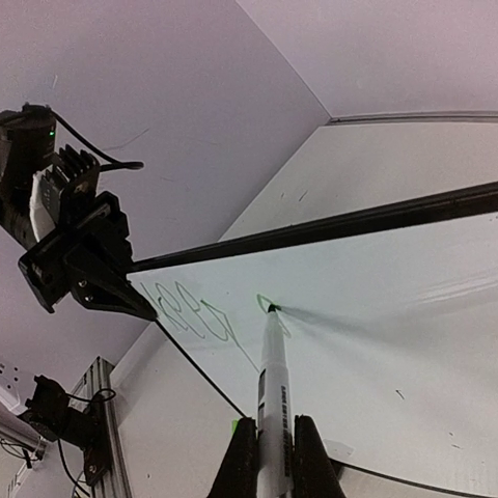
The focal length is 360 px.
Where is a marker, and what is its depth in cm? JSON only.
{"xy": [274, 379], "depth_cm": 10.9}
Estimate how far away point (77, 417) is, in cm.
49.3
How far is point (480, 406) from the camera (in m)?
0.11
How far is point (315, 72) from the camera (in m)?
0.68
